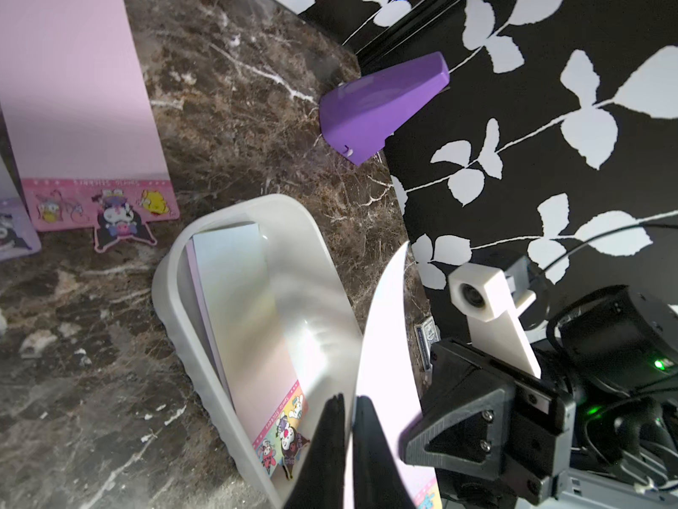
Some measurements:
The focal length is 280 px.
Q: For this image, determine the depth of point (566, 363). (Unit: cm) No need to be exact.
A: 21 centimetres
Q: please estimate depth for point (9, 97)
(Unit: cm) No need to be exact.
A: 19 centimetres
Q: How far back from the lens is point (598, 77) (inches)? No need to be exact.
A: 19 inches
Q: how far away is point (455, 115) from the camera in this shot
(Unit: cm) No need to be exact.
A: 63 centimetres
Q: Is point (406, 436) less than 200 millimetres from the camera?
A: Yep
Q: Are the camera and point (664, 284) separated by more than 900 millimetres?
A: Nope
